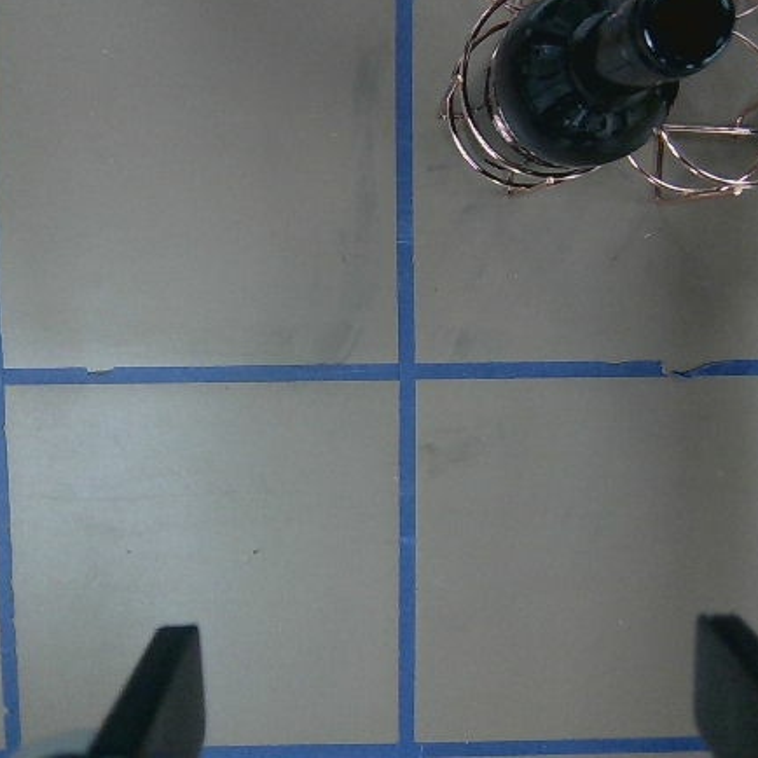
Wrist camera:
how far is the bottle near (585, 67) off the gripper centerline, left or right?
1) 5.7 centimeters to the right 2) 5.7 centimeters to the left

1

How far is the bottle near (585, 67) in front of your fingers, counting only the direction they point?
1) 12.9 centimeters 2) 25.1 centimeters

1

